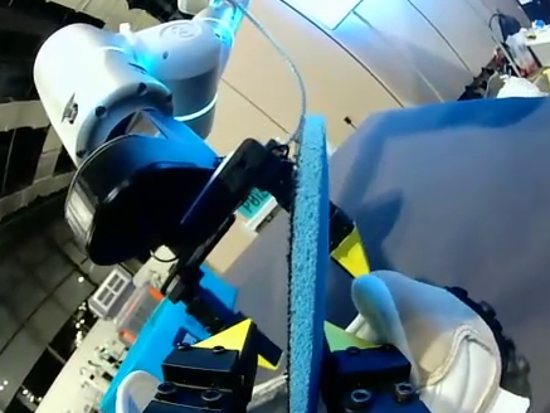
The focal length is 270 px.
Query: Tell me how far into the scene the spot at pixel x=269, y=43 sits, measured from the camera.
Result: 69.3 in.
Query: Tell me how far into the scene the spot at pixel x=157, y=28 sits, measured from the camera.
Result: 8.9 in.
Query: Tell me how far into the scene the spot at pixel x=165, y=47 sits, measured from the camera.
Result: 8.7 in.
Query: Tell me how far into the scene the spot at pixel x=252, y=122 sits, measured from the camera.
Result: 80.1 in.
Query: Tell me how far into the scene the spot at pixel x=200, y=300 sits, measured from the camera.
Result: 6.9 in.
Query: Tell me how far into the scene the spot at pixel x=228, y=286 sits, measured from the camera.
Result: 26.4 in.
